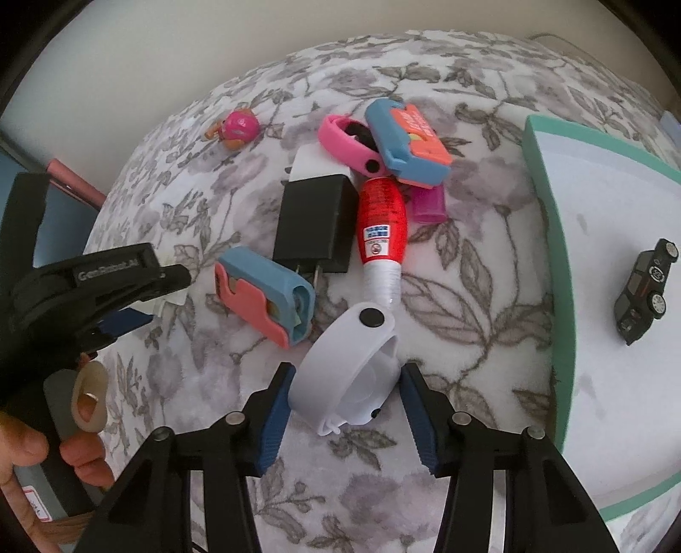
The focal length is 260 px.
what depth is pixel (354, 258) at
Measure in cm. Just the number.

15.1

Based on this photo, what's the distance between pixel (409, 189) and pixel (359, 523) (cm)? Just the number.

19.8

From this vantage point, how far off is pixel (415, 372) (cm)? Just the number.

10.5

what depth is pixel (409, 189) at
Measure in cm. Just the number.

14.5

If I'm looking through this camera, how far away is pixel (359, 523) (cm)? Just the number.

10.6

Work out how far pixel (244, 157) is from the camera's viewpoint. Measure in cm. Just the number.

22.4

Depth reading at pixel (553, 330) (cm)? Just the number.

10.3

